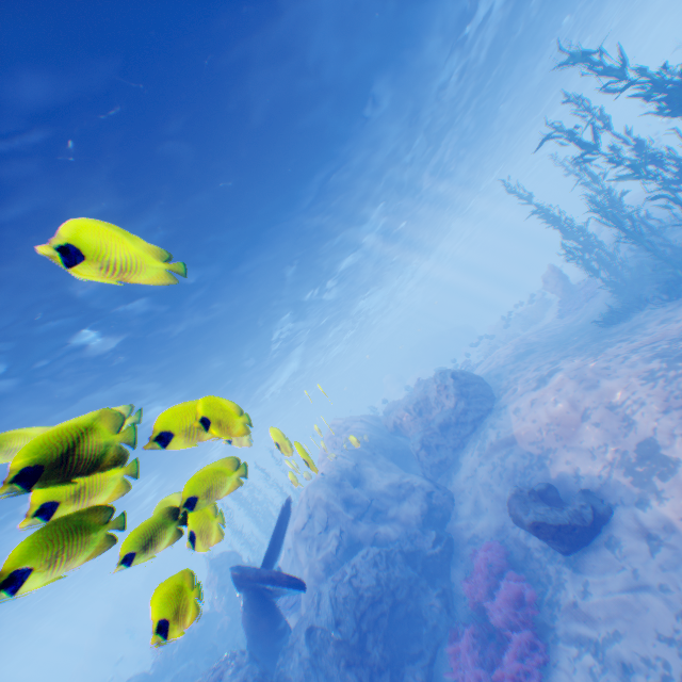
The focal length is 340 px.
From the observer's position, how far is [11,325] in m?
9.09

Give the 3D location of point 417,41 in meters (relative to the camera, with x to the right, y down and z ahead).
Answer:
(2.72, -10.71, 12.18)

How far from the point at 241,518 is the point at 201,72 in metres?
70.2

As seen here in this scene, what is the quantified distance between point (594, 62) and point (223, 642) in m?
27.6

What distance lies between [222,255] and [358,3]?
8748mm

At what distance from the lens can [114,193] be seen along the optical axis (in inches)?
332

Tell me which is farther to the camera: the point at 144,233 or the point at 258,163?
the point at 258,163

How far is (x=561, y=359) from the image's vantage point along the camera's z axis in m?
13.6

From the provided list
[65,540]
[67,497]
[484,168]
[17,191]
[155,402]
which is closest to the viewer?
[65,540]

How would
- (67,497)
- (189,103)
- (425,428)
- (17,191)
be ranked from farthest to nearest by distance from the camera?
(425,428) → (189,103) → (17,191) → (67,497)

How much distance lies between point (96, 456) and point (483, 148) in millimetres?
31820

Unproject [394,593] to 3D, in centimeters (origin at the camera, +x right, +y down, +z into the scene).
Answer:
(165, 771, 1044)

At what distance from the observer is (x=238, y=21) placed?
7.57m

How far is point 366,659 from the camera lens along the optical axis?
9188 millimetres

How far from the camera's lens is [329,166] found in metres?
14.0

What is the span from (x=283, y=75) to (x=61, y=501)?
36.3ft

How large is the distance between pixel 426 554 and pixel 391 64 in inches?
674

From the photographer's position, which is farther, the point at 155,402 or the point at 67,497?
the point at 155,402

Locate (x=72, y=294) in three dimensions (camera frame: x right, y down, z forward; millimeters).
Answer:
(-7663, -1325, 9750)

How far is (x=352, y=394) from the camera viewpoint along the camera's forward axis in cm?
6594

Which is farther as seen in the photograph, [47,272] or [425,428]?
[425,428]

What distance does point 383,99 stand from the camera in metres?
13.3

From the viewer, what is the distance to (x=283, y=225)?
1480cm
